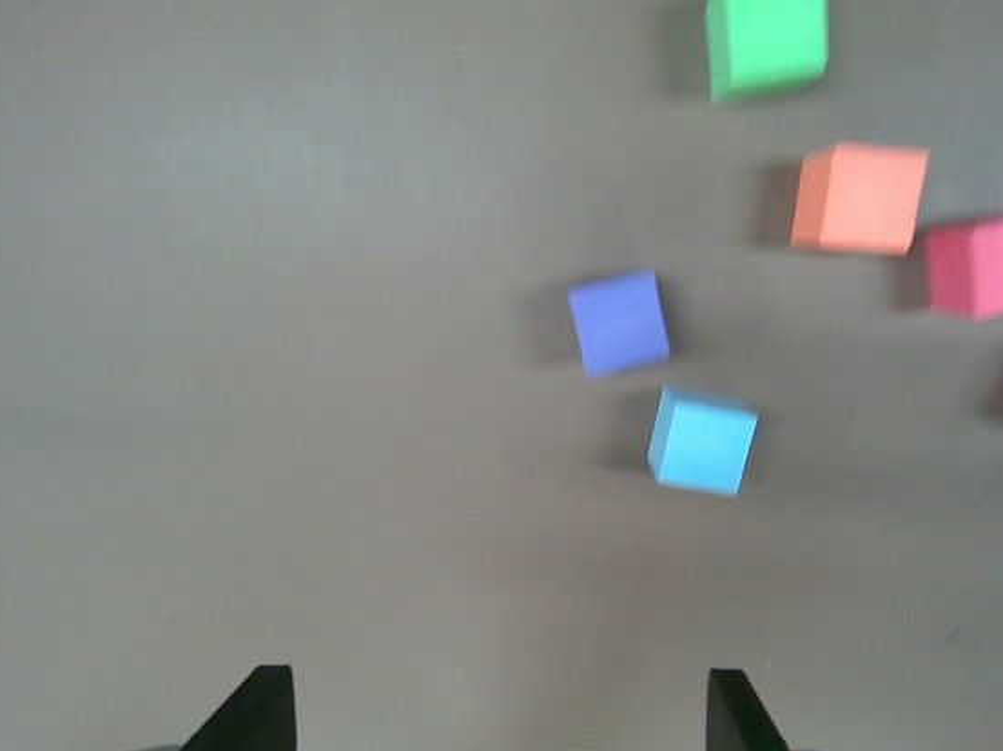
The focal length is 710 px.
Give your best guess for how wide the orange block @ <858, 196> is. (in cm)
Just about 8.0 centimeters.
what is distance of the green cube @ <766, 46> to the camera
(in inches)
Maybe 17.1 inches.
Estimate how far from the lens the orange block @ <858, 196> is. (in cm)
That's 46.1 centimeters.
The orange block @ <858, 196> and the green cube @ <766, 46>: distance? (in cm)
Approximately 11.3 centimeters.
